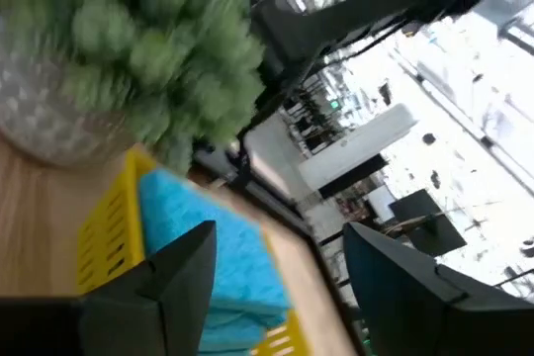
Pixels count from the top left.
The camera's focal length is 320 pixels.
Laterally, the potted plant lies away from the gripper tips by 69 mm to the left.
Seen from the camera, the potted plant lies at a depth of 127 mm.
The end-effector-frame vertical offset from the gripper line to the potted plant comes out to 50 mm up.
